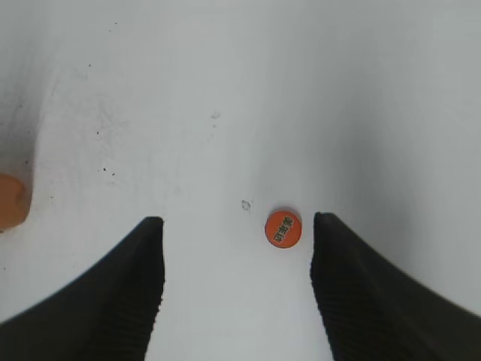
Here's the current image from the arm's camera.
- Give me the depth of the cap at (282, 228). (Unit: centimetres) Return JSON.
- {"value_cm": 28.5}
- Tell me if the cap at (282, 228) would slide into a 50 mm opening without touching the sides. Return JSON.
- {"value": true}
